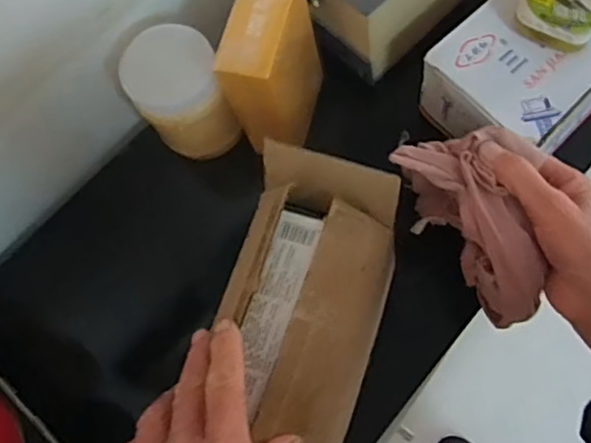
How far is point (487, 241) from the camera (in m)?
0.38
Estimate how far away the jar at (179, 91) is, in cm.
47.8
